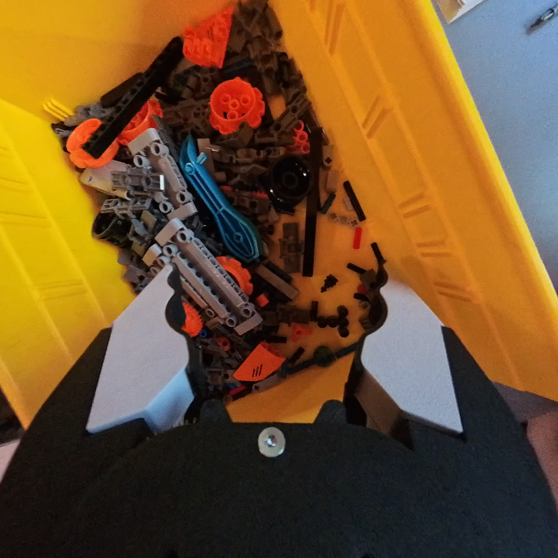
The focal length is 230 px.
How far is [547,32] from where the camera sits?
15.4 centimetres

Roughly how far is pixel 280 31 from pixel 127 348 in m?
0.214

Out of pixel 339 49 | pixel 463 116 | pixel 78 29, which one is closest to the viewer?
pixel 463 116

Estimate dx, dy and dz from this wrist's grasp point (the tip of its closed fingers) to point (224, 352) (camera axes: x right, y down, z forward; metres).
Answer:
(-0.040, 0.069, 0.021)

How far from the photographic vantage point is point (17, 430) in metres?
0.259

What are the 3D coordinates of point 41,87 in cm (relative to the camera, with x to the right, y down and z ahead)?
(-15.9, -12.8, 15.7)

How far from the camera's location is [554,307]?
77mm

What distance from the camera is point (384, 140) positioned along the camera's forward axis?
11.3 cm

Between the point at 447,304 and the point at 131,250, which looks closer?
the point at 447,304

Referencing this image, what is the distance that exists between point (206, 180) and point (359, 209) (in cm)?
10.9

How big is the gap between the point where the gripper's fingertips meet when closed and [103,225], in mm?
136

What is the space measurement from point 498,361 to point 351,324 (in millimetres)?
88

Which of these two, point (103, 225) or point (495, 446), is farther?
point (103, 225)

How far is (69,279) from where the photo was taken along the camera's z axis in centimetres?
14.6

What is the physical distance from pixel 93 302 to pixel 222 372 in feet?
0.335

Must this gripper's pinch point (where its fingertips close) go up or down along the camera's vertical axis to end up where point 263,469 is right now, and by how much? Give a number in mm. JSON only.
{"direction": "down", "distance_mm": 52}

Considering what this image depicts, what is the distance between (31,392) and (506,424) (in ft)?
0.591

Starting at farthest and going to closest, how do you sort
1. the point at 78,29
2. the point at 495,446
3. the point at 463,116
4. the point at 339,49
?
the point at 78,29, the point at 339,49, the point at 463,116, the point at 495,446

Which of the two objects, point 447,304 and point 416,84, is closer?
point 416,84

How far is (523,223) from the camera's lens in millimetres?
76

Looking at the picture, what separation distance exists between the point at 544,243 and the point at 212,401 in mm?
240

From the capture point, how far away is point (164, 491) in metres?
0.043

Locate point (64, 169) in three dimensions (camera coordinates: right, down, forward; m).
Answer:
(-0.159, -0.081, 0.174)

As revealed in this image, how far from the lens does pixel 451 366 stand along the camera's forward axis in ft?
0.228

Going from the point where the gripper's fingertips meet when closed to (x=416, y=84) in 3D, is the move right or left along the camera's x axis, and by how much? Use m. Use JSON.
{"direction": "right", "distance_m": 0.050}

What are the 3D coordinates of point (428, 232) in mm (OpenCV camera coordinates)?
(73, -23, 114)

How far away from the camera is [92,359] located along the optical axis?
0.073 metres
